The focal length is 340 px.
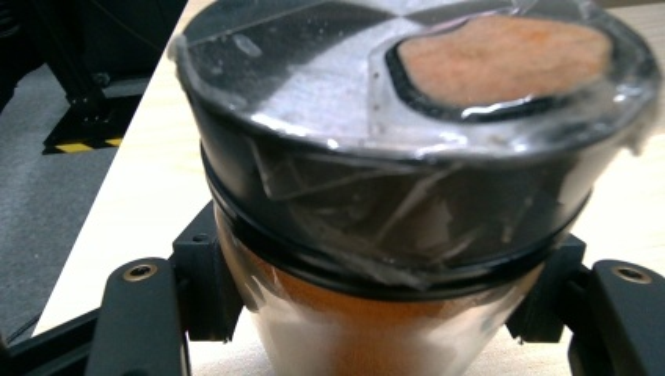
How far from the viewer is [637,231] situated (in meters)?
0.177

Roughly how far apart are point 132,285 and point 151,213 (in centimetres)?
15.0

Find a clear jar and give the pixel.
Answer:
(392, 157)

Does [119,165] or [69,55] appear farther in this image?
[69,55]

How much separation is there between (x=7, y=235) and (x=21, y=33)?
68.3 centimetres

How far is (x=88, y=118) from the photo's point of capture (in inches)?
46.81

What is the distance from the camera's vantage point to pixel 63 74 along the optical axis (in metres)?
1.114

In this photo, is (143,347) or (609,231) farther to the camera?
(609,231)

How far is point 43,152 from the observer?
115.6 cm

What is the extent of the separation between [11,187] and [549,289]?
1.420 m

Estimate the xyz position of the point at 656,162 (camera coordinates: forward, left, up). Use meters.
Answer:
(0.213, -0.204, 0.017)

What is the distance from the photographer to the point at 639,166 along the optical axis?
21.1 cm

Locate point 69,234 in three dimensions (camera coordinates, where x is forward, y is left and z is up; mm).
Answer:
(909, 707, -123)

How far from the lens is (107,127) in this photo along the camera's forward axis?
115.7 centimetres

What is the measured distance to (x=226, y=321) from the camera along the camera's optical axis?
0.259ft

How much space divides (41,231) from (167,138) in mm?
963

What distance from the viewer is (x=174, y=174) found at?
21.9 centimetres

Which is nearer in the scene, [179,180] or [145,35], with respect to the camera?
[179,180]
